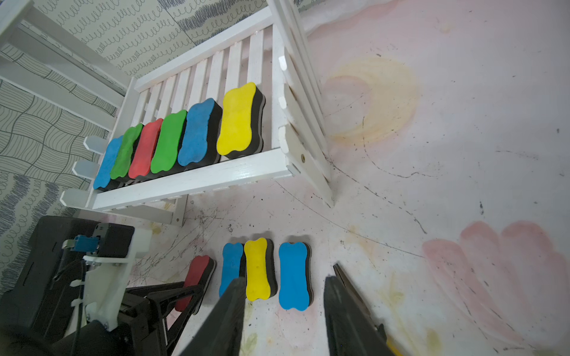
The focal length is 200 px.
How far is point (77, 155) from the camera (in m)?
0.61
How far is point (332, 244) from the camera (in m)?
0.26
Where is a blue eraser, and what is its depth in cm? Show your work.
Pixel: (295, 292)
Edges: (280, 276), (309, 276)
Apparent span = 309 − 280 = 29 px
True span ≈ 3.6 cm
Depth = focal length × true span ÷ apparent span = 200 × 3.6 ÷ 29 = 24.8 cm
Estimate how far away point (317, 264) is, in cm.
25.6
